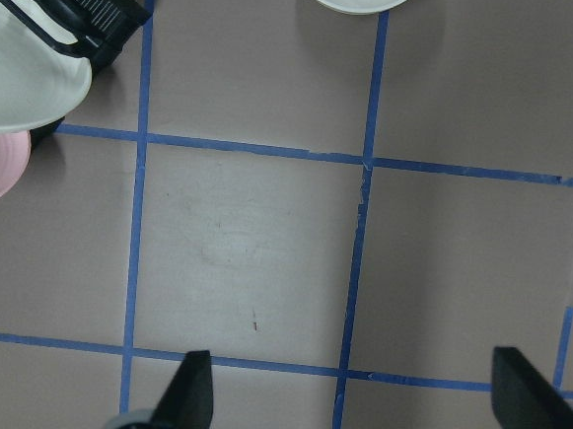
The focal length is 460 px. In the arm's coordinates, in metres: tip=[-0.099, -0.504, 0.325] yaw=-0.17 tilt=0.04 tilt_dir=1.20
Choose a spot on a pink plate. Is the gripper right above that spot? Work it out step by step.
Pink plate: at (11, 145)
Spot straight below the gripper: (325, 224)
Offset right in the picture ≈ -0.313 m
Offset up in the picture ≈ 0.092 m
Picture right, in the arm's axes = (cos(yaw), sin(yaw)) = (cos(-0.17), sin(-0.17)) = (0.986, -0.169)
Picture up, in the arm's axes = (-sin(yaw), cos(yaw)) = (0.169, 0.986)
Move = offset right × picture right + offset up × picture up = -0.313 × (0.986, -0.169) + 0.092 × (0.169, 0.986) = (-0.293, 0.144) m
Goal = tip + move = (-0.099, -0.504) + (-0.293, 0.144) = (-0.392, -0.360) m
Distance to move = √((-0.293)² + 0.144²) = 0.326 m
Lined up (within 0.02 m)? 0.326 ≥ 0.02, so no
